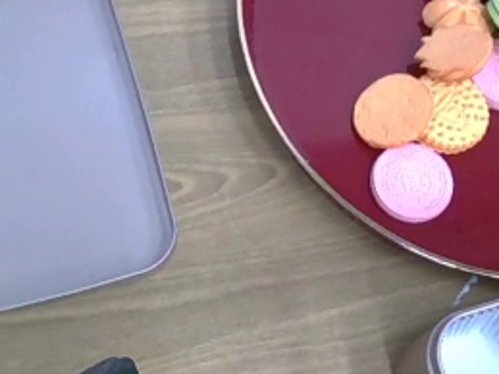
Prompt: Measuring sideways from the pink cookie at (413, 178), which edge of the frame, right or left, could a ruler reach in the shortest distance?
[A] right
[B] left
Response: A

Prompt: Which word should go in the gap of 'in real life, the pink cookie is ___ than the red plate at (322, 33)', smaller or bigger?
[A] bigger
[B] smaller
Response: B

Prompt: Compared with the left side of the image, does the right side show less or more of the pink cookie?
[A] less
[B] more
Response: B

